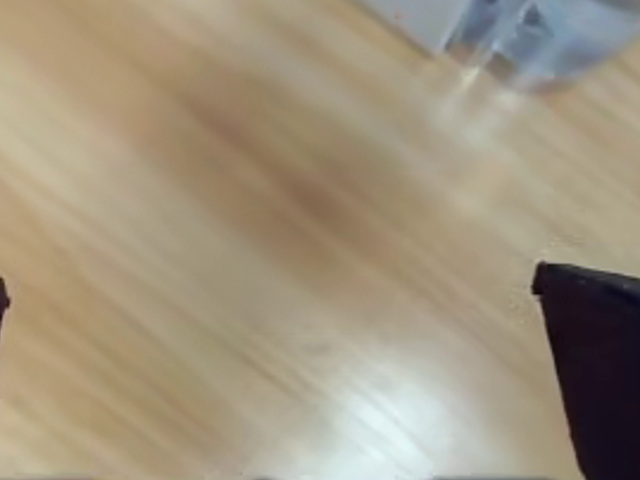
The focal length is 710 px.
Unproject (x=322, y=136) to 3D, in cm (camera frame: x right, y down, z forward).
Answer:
(0.1, -5.2, 36.8)

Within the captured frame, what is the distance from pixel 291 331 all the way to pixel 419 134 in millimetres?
119

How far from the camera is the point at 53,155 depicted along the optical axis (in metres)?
0.364

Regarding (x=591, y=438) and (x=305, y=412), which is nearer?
(x=591, y=438)

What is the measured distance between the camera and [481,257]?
0.364m

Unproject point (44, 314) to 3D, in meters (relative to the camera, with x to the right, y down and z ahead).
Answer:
(-0.144, 0.039, 0.356)

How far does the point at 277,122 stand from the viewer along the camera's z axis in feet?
1.208

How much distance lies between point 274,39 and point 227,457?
0.707 feet

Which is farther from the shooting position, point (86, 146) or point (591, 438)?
point (86, 146)

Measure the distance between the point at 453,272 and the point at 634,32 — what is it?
0.423 feet

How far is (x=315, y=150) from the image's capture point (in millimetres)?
367

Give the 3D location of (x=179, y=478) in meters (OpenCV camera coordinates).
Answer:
(-0.072, 0.123, 0.350)

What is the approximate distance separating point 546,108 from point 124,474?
283 mm

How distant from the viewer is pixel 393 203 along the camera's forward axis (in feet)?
1.200

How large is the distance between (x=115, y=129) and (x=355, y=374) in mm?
177

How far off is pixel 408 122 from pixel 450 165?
31mm

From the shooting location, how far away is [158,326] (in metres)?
0.357

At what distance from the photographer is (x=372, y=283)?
0.362 m

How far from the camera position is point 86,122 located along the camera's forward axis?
366mm

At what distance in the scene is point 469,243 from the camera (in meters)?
0.365
